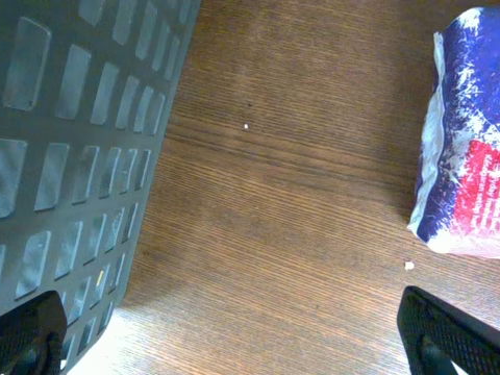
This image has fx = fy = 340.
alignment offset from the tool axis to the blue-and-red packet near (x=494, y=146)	right by 13 centimeters, up by 2 centimeters
